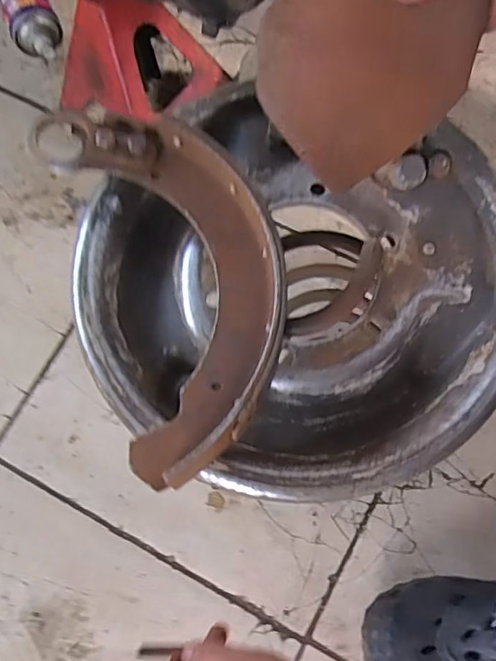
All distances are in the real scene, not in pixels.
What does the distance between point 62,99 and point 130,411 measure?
576 mm

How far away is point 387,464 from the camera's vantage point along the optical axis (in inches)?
11.16

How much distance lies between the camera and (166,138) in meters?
0.341

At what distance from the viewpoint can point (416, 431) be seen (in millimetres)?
295

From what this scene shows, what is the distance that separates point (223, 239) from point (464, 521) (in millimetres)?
421

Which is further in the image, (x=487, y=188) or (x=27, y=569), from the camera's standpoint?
(x=27, y=569)

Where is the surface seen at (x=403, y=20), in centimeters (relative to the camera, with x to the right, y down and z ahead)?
(6.4, -12.3, 23.1)

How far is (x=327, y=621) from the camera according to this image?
0.529 m

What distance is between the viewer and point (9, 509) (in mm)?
591

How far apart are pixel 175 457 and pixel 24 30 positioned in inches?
26.86

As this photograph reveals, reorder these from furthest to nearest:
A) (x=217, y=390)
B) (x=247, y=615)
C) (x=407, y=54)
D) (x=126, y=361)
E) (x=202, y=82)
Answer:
(x=202, y=82) > (x=247, y=615) > (x=126, y=361) > (x=217, y=390) > (x=407, y=54)

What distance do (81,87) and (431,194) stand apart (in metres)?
0.503

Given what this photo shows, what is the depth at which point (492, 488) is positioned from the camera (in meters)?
0.556

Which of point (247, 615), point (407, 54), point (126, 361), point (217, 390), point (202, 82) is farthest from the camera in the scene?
point (202, 82)

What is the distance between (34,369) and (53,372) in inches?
0.92

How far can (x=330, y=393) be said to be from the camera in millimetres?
315

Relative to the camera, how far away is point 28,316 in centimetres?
66.4

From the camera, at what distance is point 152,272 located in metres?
0.361

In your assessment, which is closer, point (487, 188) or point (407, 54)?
point (407, 54)

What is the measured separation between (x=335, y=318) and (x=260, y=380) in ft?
0.261

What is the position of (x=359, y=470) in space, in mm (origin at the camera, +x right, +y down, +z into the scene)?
(61, 77, 284)

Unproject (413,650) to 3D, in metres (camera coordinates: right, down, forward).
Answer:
(0.153, 0.295, 0.460)
